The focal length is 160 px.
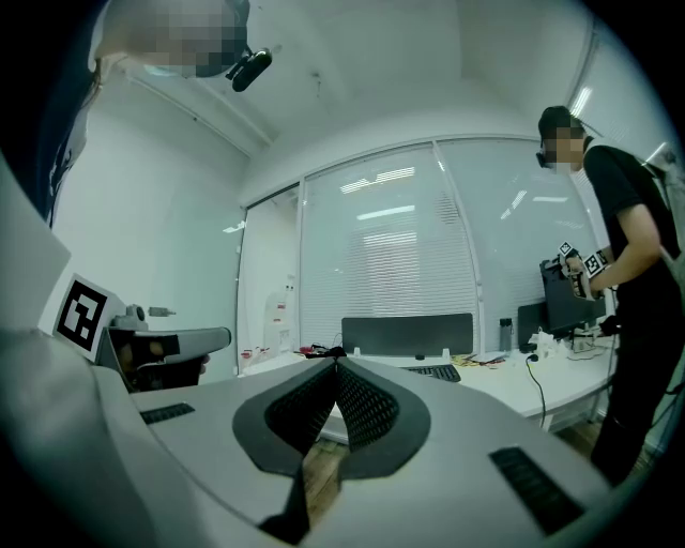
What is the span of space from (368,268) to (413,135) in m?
1.299

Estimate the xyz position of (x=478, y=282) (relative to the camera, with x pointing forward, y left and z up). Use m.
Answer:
(0.791, -0.834, -0.041)

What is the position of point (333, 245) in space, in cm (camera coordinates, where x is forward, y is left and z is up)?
(125.3, 4.6, 23.1)

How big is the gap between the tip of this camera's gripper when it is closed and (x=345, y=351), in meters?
1.012

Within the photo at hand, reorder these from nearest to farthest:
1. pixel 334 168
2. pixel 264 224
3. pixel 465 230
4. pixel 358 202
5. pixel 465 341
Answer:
pixel 465 341
pixel 465 230
pixel 358 202
pixel 334 168
pixel 264 224

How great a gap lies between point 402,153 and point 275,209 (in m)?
1.427

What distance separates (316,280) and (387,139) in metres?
1.445

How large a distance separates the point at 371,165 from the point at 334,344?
1515mm

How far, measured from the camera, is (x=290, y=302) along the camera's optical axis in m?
1.398

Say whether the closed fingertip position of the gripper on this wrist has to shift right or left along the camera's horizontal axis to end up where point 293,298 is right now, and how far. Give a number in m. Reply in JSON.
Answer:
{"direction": "left", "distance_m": 0.382}

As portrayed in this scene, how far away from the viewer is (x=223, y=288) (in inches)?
61.41

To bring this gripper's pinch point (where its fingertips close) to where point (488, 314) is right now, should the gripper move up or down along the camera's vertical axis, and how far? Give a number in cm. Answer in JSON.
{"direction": "down", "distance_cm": 17.6}

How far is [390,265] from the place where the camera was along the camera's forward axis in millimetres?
1048

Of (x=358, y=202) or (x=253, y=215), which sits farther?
(x=253, y=215)

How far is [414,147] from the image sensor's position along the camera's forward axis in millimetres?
1122

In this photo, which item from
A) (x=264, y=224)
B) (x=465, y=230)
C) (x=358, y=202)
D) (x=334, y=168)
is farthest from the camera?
(x=264, y=224)

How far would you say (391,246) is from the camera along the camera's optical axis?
106.9 centimetres

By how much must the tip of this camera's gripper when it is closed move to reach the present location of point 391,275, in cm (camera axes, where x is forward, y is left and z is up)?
(92.7, -34.8, 4.9)

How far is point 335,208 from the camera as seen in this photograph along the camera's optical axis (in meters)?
1.323

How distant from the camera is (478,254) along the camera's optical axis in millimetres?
817

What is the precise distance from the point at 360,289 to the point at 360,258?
0.731 ft

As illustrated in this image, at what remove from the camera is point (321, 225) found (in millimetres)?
1342

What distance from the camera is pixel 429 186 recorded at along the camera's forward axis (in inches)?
40.56

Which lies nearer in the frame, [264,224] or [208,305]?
[208,305]

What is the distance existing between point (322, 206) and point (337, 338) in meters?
1.115

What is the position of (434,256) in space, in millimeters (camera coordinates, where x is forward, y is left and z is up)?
(943, -604, 120)
